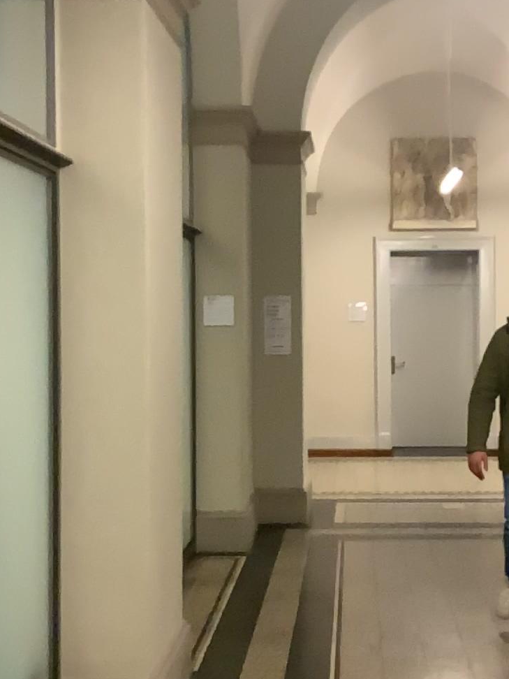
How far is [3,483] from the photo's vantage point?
3734 millimetres

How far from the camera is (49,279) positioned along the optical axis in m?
4.22

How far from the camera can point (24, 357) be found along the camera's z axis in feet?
13.1

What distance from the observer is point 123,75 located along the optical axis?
13.5ft

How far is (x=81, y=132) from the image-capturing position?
417 centimetres

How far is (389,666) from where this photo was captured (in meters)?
5.00

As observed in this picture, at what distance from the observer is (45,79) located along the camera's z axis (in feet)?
13.4

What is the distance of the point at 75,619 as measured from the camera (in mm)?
4203

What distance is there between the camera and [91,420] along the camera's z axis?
4172mm
